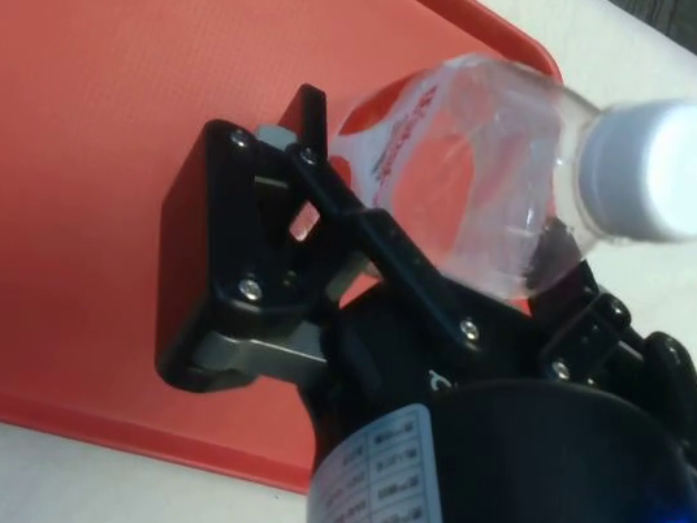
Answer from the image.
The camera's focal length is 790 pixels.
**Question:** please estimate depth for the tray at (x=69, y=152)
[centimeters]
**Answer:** 33.0 centimeters

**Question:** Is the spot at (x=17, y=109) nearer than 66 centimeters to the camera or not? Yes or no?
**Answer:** yes

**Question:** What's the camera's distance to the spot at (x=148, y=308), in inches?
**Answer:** 13.8 inches

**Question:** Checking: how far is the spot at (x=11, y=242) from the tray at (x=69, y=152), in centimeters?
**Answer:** 4.4 centimeters

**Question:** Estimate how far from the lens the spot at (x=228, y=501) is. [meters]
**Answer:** 0.374 meters

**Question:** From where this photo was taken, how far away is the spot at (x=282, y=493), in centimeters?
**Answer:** 38.7 centimeters

